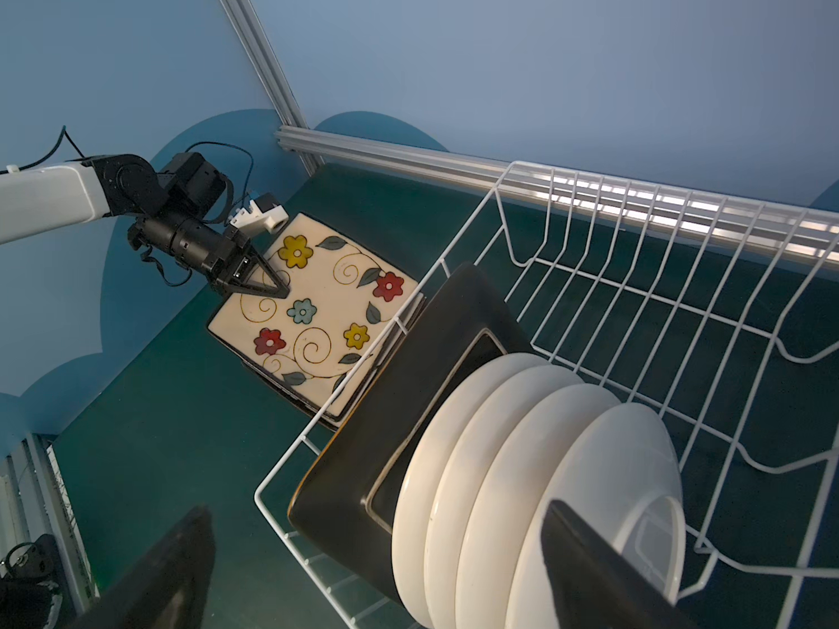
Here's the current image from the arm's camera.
| side offset from the fingertips to the plate at pixel (479,385) | Right: 7.2 centimetres |
| the plate at pixel (479,385) forward separation from the jaw tips along the gripper's axis | 13.9 centimetres |
